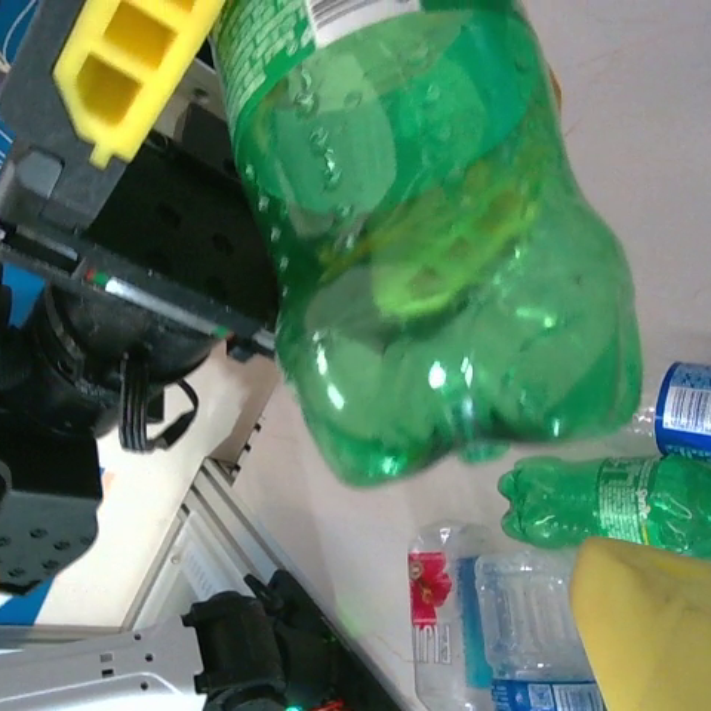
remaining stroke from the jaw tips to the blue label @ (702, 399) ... 20.3 cm
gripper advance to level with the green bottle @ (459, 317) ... 1.3 cm
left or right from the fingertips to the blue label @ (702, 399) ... Right
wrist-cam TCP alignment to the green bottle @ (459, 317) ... Right: 2.7 cm; up: 3.8 cm
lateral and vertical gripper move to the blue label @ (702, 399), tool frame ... Right: 23.0 cm; down: 9.0 cm
